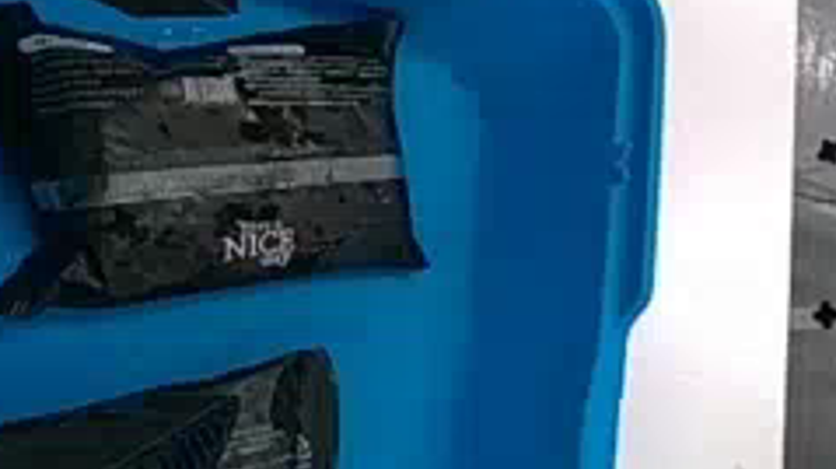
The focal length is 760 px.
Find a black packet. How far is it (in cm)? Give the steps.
Pixel: (208, 155)
Endpoints: (15, 161), (400, 161)
Size in pixels = 400 − 15 = 385 px
Actual size ≈ 10.9 cm
Depth = focal length × actual size ÷ size in pixels = 760 × 10.9 ÷ 385 = 21.5 cm
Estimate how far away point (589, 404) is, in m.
0.24
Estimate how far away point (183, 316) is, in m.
0.23
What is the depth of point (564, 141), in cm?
27.9
